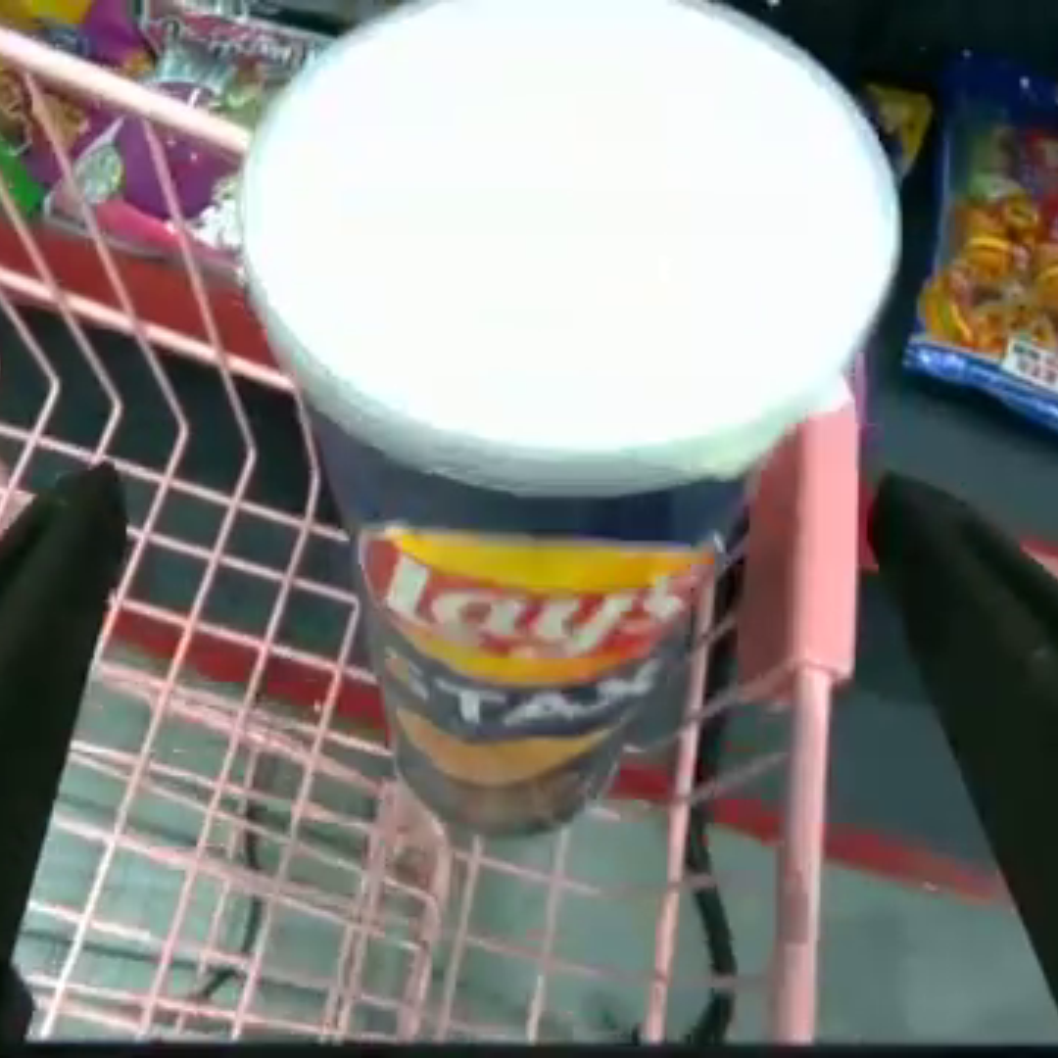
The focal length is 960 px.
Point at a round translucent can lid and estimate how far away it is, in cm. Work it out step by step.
Position in the image: (571, 192)
Edge pixels: (245, 246), (894, 246)
Size in the image = 894 - 245 = 649 px
Actual size ~ 7.1 cm
Distance from the camera = focal length * actual size / size in the image = 960 * 7.1 / 649 = 10.5 cm
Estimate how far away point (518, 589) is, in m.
0.120
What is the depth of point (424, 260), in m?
0.102
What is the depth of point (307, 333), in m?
0.099
